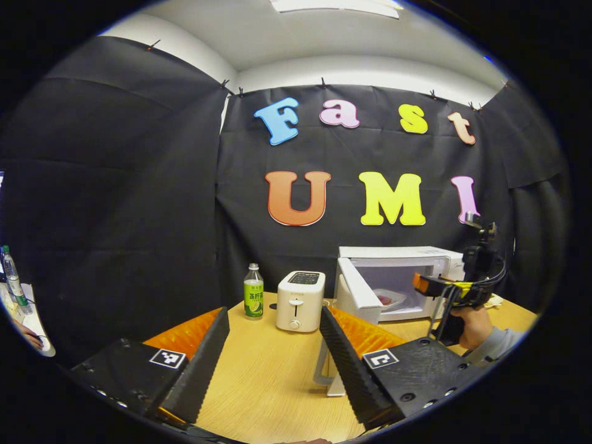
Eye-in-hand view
which nearer the spot at pixel (228, 261) or the spot at pixel (149, 160) ... spot at pixel (149, 160)
which nearer the spot at pixel (320, 204) or the spot at pixel (150, 182) ... spot at pixel (150, 182)
which nearer the spot at pixel (256, 318) or the spot at pixel (357, 235) ... spot at pixel (256, 318)
